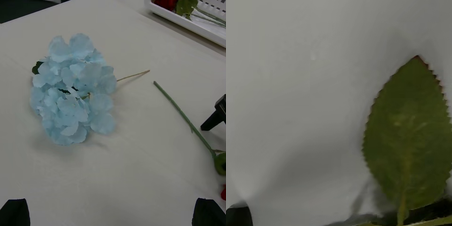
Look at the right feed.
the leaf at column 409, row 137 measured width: 0.035 metres
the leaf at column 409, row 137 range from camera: 0.083 metres
